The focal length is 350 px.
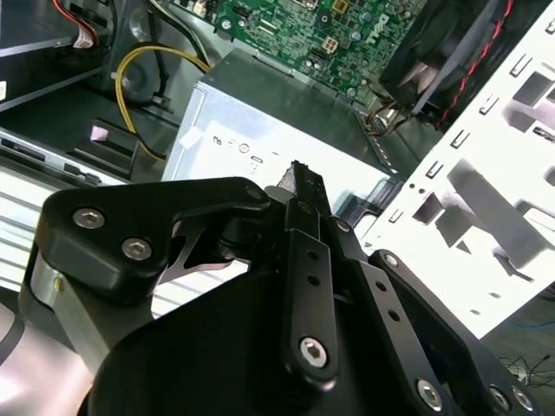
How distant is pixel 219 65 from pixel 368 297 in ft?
0.686

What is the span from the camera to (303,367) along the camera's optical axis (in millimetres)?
61

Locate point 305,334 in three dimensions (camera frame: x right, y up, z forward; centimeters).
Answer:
(0.6, -2.6, 6.8)

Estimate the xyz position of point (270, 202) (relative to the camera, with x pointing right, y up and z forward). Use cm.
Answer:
(-0.2, 0.1, 12.3)

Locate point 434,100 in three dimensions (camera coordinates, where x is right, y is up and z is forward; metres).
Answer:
(0.091, 0.060, 0.196)

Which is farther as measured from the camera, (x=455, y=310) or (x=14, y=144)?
(x=455, y=310)

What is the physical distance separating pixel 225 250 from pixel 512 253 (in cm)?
28.0

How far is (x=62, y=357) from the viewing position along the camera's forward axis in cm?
40.0

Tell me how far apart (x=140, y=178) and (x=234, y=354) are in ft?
0.675

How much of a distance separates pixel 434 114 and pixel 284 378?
18.7 cm

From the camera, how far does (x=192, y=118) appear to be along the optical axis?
0.208 metres

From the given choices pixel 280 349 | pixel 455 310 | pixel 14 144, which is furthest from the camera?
pixel 455 310

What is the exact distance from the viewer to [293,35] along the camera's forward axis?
0.310m

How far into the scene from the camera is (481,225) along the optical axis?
1.272 ft

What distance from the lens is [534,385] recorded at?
6.502ft

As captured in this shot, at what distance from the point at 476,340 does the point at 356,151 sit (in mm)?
154

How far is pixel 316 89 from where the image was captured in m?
0.343

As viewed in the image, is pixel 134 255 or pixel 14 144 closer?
pixel 134 255

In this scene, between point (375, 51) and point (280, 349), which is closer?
point (280, 349)

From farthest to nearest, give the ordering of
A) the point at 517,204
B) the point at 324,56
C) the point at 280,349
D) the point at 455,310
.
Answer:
the point at 455,310, the point at 517,204, the point at 324,56, the point at 280,349

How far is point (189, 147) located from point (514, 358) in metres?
2.289

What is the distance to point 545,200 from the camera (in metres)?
0.395

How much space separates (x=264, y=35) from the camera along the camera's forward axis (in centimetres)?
31.1
